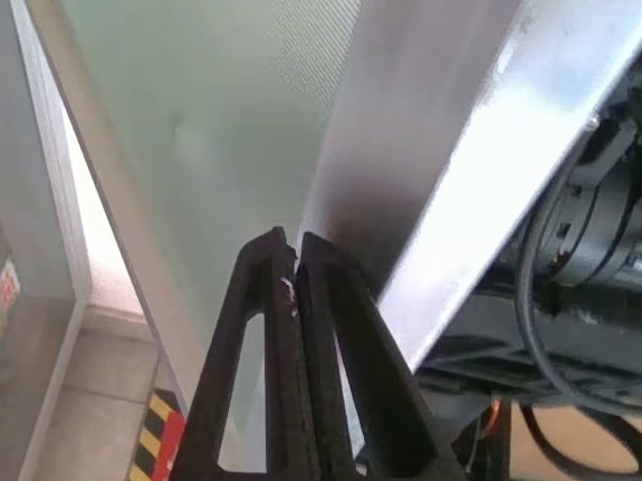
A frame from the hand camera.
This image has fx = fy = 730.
depth from camera for the spot at (73, 294)
I need it in centimeters. Answer: The photo places the spot at (73, 294) at a depth of 114.6 centimetres.
Is it more than 50 centimetres from the camera to the spot at (66, 328)? Answer: yes
Distance to the spot at (116, 430) exceeds distance to the spot at (34, 314) by how much? I need it in centimeters. Answer: Measured from the camera, the spot at (116, 430) sits behind the spot at (34, 314) by 30.8 centimetres.
how far is it the spot at (85, 297) to the spot at (34, 314)
I need it in centimeters. Answer: As the crow flies, the spot at (85, 297) to the spot at (34, 314) is 21.7 centimetres.
Depth estimate for the spot at (79, 223), please. I need it in centimeters. Answer: The spot at (79, 223) appears at a camera distance of 103.8 centimetres.
From the camera, how far is the spot at (85, 297)? I need it in centimeters. Answer: The z-distance from the camera to the spot at (85, 297) is 117.5 centimetres.
How far apart, point to point, are the spot at (73, 294) and the spot at (79, 223)? I need it in centimeters. Answer: The estimated distance from the spot at (79, 223) to the spot at (73, 294) is 16.5 centimetres.
Can you estimate how far the spot at (66, 328) is from the spot at (116, 430)? I need it in centimeters. Answer: Taking depth into account, the spot at (116, 430) and the spot at (66, 328) are 24.2 centimetres apart.
